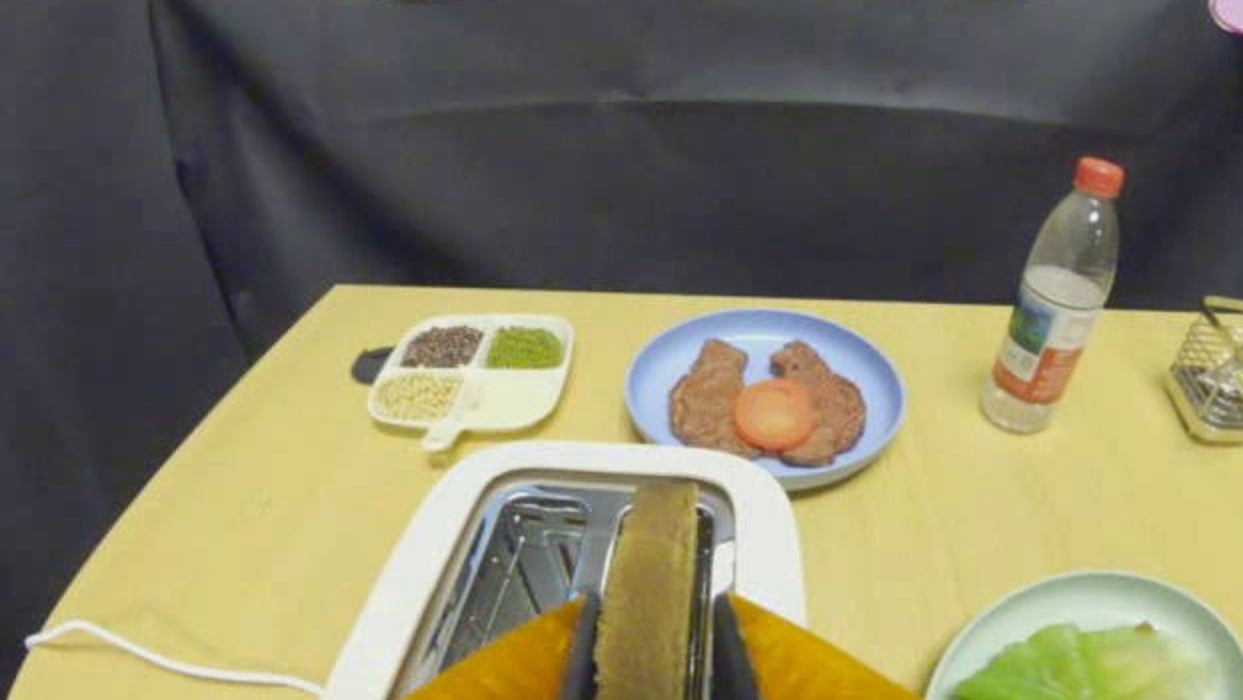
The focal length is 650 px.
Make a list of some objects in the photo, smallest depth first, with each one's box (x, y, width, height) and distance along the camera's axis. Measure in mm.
clear plastic bottle: [981, 158, 142, 276], 379 mm
red tomato slice: [733, 378, 82, 74], 447 mm
brown meat patty: [771, 340, 94, 128], 463 mm
brown meat patty: [669, 338, 90, 120], 472 mm
white divided tray: [366, 314, 208, 118], 479 mm
blue plate: [623, 308, 282, 184], 556 mm

